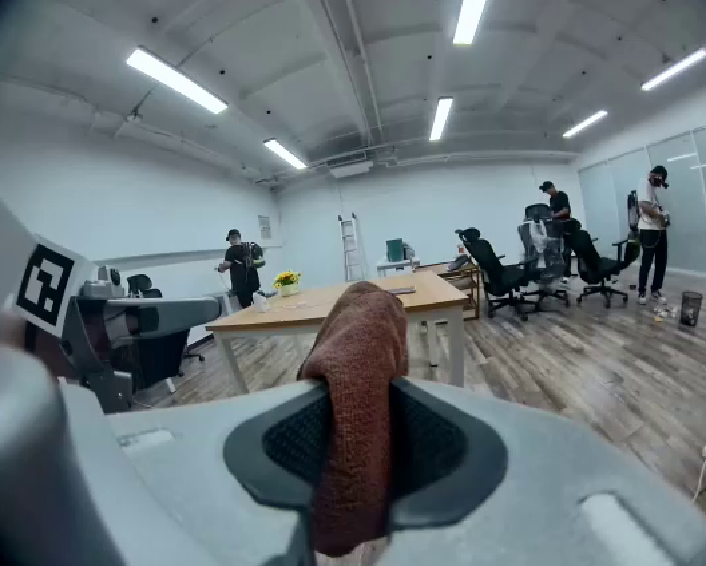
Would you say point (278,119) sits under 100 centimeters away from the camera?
No

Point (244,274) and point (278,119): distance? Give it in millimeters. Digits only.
2664

